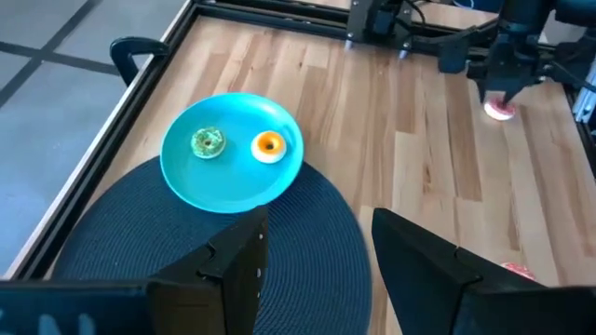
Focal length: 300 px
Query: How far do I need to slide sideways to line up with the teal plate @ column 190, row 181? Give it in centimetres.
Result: 17 cm to the left
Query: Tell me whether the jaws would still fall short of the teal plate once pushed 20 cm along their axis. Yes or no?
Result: yes
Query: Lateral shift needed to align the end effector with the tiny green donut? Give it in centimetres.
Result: 15 cm to the left
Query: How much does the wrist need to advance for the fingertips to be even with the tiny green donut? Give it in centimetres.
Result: 34 cm
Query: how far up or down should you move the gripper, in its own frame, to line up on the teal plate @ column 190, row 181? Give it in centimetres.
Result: 11 cm down
